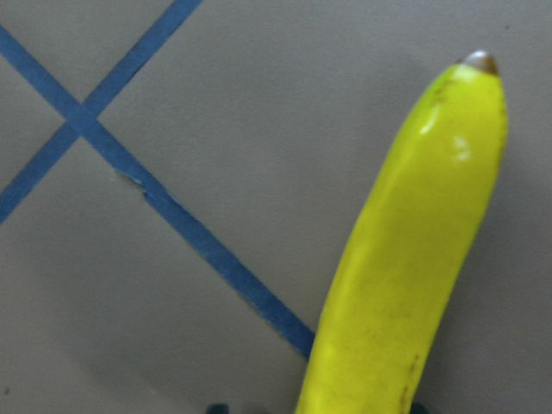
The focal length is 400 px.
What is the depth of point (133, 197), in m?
0.175
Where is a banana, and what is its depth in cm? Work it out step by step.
Location: (417, 226)
Endpoints: (357, 219), (463, 260)
Span in pixels = √((463 - 357)² + (260 - 219)²) = 114 px
Physical span ≈ 3.7 cm
Depth = focal length · physical span / span in pixels = 400 · 3.7 / 114 = 13.0 cm
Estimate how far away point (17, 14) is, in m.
0.189
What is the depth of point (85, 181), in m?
0.178
